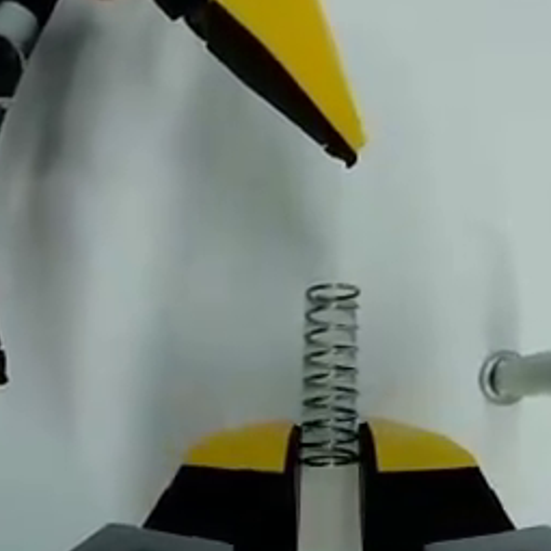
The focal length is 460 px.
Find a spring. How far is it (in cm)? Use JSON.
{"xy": [331, 303], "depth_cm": 13.0}
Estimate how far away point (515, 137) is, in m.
0.16
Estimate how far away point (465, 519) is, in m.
0.06
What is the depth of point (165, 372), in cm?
13.0
